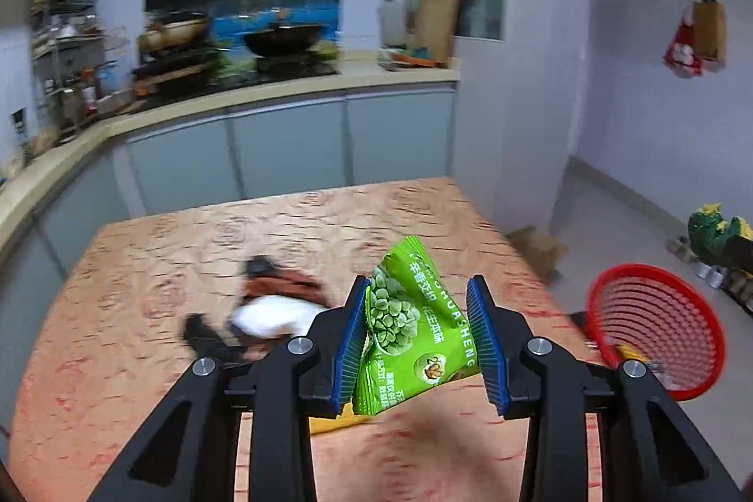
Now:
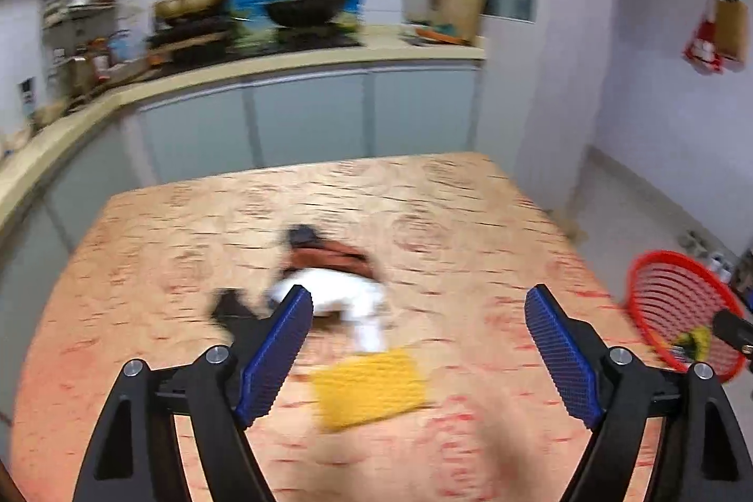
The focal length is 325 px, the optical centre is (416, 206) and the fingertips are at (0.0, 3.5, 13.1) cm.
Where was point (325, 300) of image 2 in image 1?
[276, 323]
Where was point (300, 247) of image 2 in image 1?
[258, 276]
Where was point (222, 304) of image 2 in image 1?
[191, 327]
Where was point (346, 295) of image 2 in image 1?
[296, 319]
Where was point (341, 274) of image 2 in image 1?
[294, 300]
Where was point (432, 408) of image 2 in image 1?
[373, 424]
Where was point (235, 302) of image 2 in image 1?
[204, 326]
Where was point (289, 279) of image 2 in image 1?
[249, 305]
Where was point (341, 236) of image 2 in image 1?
[301, 265]
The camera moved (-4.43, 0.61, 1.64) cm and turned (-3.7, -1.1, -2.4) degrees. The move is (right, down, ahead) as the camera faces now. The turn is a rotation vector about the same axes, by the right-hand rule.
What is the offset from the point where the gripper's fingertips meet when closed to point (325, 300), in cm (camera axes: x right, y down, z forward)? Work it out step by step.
In image 1: (276, 323)
Lens distortion: too large to triangulate
Depth ≈ 21.8 cm
Right of the camera ≈ -6.4 cm
Down from the camera ≈ 6.6 cm
Offset = (right, down, depth) - fingertips = (-6.4, 6.6, 21.8) - (0.0, 3.5, 13.1) = (-6.4, 3.1, 8.7) cm
Between the fingers? no
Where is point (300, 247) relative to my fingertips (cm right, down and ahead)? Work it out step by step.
In image 1: (258, 276)
Lens distortion: too large to triangulate
Depth ≈ 25.3 cm
Right of the camera ≈ -9.4 cm
Down from the camera ≈ 3.3 cm
Offset = (right, down, depth) - fingertips = (-9.4, 3.3, 25.3) - (0.0, 3.5, 13.1) = (-9.4, -0.2, 12.2) cm
Between the fingers? no
